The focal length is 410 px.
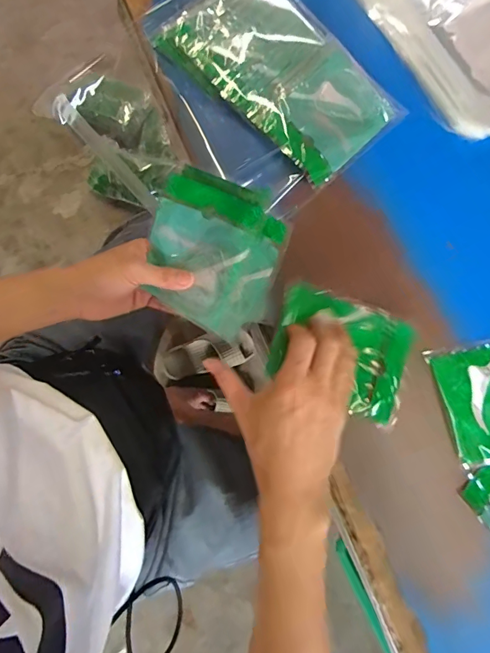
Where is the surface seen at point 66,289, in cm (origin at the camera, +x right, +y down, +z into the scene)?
(-17.8, -3.9, 38.9)

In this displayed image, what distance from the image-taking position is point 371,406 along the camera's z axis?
433 millimetres

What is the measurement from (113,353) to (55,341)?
0.083 m

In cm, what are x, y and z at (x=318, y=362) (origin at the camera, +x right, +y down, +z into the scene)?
(6.1, 2.6, 37.6)

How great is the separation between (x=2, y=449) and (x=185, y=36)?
46.4 centimetres

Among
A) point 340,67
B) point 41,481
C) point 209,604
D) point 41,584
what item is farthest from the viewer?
point 209,604

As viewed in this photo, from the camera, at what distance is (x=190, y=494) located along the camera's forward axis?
58.8 cm

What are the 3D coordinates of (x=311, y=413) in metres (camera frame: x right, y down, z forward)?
(0.053, 0.067, 0.368)

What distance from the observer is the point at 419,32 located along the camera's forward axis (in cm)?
46.9

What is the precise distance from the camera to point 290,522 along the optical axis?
355 millimetres

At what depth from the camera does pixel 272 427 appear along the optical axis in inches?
14.60

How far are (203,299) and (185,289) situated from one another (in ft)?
0.069

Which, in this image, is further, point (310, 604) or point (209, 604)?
point (209, 604)

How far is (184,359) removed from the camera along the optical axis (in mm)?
1110

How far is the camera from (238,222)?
0.382 metres

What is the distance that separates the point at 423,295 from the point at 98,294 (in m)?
0.346

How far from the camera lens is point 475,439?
0.447m

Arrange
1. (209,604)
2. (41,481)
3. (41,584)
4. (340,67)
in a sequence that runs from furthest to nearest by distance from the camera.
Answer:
(209,604) > (340,67) > (41,481) > (41,584)

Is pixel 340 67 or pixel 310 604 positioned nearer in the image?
pixel 310 604

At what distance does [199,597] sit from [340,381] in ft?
3.122

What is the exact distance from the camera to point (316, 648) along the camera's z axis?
0.346 m

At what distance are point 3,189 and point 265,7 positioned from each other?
1.069m

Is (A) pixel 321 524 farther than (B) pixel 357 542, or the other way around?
(B) pixel 357 542
